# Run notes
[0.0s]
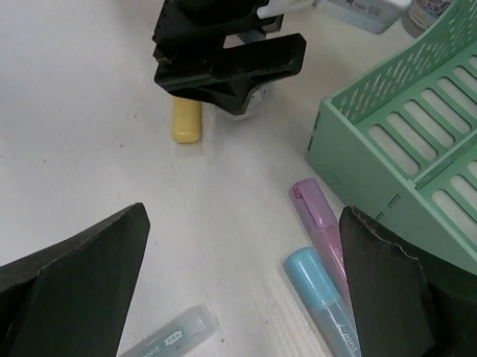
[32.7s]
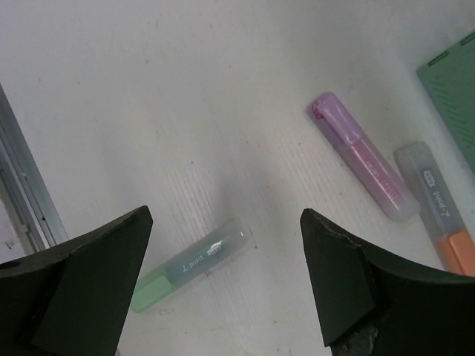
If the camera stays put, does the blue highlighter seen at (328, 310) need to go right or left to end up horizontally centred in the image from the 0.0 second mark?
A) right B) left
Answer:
B
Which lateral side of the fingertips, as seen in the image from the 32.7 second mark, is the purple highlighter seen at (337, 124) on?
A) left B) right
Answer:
B
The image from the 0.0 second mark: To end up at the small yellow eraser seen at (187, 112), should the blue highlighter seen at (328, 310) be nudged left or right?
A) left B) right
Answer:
A
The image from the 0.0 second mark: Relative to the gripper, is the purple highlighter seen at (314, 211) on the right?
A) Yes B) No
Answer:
A
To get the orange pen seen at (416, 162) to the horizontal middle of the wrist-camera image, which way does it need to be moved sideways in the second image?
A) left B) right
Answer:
A
